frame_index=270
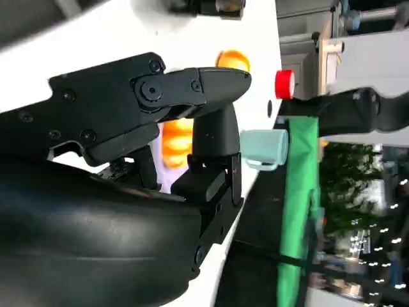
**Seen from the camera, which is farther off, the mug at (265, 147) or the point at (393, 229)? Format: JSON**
{"value": "point at (393, 229)"}

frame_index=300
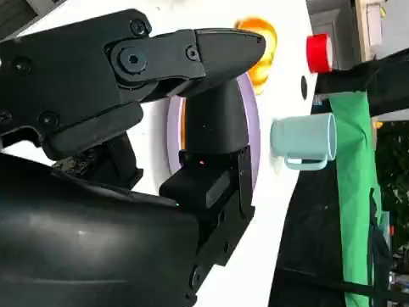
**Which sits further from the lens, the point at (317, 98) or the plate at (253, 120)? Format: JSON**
{"value": "point at (317, 98)"}

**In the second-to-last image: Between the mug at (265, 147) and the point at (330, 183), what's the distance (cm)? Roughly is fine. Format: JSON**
{"value_cm": 397}

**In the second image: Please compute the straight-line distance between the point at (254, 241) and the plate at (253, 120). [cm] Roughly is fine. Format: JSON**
{"value_cm": 18}

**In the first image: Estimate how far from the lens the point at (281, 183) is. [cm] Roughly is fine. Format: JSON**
{"value_cm": 100}

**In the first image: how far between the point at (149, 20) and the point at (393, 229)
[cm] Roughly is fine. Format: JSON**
{"value_cm": 530}

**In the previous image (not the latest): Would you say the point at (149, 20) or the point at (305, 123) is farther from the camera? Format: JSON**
{"value": "point at (305, 123)"}

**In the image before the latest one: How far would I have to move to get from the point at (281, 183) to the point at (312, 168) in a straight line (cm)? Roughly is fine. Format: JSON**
{"value_cm": 20}

